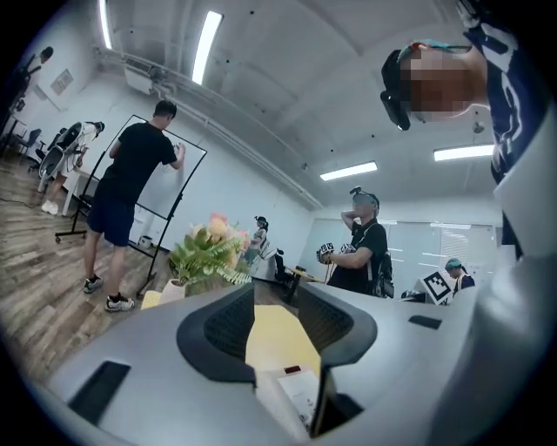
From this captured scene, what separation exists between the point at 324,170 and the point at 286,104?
7.414 ft

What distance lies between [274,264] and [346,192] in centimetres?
310.5

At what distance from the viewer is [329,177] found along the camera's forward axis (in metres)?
2.802

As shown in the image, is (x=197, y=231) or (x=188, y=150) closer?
(x=197, y=231)

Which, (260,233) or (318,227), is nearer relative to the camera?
(260,233)

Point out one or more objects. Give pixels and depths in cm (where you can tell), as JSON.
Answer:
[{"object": "whiteboard", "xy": [162, 192], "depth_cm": 111.4}, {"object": "telephone", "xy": [301, 396]}]

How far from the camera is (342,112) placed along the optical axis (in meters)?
2.086

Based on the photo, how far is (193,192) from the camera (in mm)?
2604

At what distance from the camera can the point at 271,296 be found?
273.0 cm

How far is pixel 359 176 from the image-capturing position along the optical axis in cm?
339.5

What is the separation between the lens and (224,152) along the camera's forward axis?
2.934m

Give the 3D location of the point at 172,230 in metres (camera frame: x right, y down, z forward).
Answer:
(-2.273, 0.193, 2.393)

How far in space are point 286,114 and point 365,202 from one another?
9.708 feet

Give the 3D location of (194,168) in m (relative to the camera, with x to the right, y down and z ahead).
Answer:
(-0.936, -0.593, 1.270)

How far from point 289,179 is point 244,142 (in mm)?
1415

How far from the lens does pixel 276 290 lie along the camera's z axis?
322.9 centimetres

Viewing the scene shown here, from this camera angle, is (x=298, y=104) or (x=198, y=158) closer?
(x=198, y=158)

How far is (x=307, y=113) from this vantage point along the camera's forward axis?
2424 millimetres
